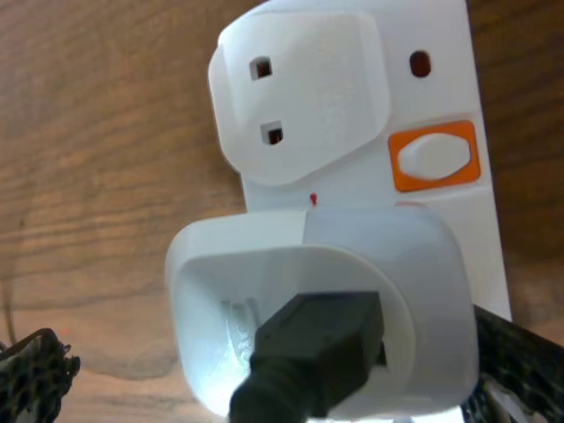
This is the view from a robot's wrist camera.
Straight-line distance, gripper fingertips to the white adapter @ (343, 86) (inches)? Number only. 2.8
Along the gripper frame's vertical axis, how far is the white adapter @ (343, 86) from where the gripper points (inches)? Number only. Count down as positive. -2.3
